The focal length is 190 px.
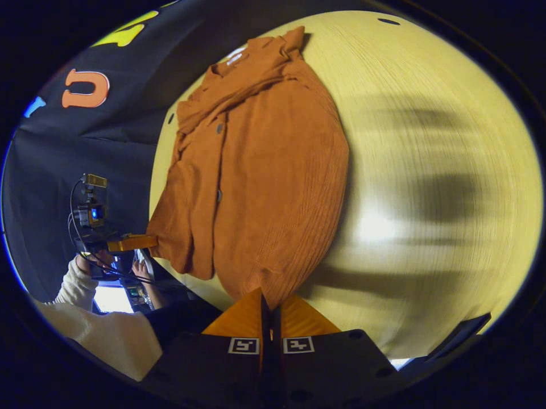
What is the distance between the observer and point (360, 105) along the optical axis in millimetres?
151

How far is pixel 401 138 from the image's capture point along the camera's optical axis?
12.6 centimetres

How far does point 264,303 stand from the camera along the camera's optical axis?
0.357ft

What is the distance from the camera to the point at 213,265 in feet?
0.923

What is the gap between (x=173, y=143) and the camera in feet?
1.696

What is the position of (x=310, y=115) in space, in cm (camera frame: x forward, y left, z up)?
(18.2, -4.3, 11.5)

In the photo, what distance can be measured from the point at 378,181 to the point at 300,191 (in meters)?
0.075

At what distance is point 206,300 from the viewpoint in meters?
0.309

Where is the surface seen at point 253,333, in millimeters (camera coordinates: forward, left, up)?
(71, 10, -75)

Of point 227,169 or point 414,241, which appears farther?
point 227,169

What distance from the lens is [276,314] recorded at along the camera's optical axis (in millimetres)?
92

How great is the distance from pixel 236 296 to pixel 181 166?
1.083 ft

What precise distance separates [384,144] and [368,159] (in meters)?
0.023

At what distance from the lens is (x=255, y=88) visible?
22.8cm

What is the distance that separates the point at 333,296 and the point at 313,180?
0.437 ft

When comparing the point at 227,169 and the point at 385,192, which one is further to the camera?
the point at 227,169

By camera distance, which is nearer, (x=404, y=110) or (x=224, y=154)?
(x=404, y=110)

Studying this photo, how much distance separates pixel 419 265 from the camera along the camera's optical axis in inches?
4.26

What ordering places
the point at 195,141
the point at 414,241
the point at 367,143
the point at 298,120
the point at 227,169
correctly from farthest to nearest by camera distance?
the point at 195,141, the point at 227,169, the point at 298,120, the point at 367,143, the point at 414,241

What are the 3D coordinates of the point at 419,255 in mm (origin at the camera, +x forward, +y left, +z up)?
(110, -123, -47)

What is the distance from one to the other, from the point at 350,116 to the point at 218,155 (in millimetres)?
206

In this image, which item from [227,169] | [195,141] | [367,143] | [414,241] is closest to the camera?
[414,241]

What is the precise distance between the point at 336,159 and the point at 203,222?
0.236m
